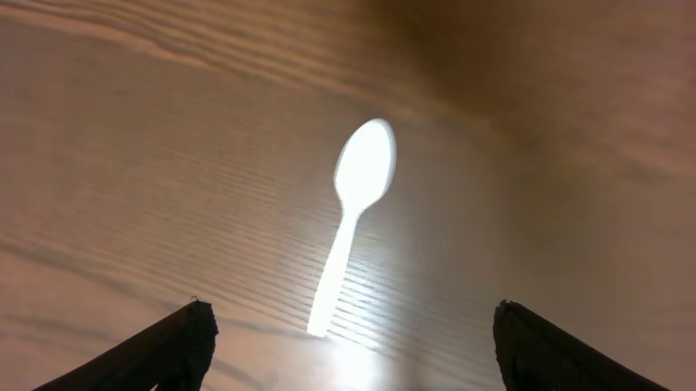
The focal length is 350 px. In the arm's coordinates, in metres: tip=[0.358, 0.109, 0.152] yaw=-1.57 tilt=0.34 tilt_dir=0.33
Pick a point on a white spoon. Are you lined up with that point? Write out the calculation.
White spoon: at (368, 153)
Spot straight below the gripper: (374, 212)
Error right in the picture ≈ -0.005 m
Error up in the picture ≈ 0.042 m
Picture right, in the arm's axes = (cos(yaw), sin(yaw)) = (cos(-1.57), sin(-1.57)) = (0.001, -1.000)
Picture up, in the arm's axes = (-sin(yaw), cos(yaw)) = (1.000, 0.001)
Move = error right × picture right + error up × picture up = -0.005 × (0.001, -1.000) + 0.042 × (1.000, 0.001) = (0.042, 0.005) m
Goal = tip + move = (0.358, 0.109) + (0.042, 0.005) = (0.400, 0.114) m
Distance to move = √(0.042² + 0.005²) = 0.042 m
Lined up (within 0.02 m)? 0.042 ≥ 0.02, so no
